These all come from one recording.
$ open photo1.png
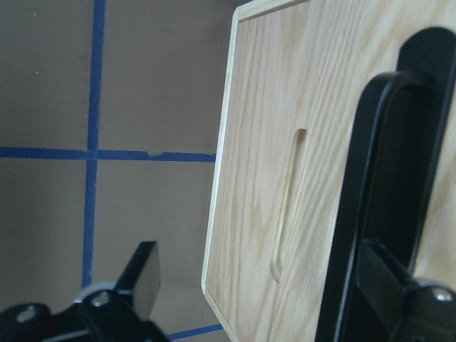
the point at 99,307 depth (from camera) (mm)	96
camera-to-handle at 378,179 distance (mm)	148
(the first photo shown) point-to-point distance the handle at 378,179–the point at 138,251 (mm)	107
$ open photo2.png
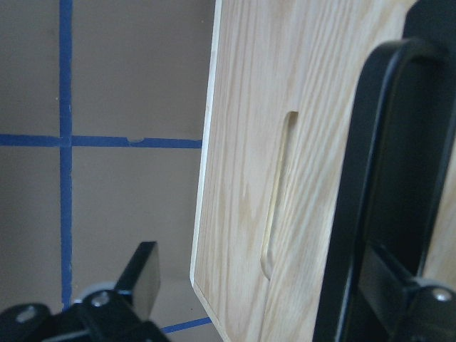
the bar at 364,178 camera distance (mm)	126
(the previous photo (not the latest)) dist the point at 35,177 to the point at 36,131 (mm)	44
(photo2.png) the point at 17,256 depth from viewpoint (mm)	316
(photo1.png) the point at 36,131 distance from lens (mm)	309
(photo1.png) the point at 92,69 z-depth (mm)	315
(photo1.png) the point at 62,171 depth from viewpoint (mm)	327
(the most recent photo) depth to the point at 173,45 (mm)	323
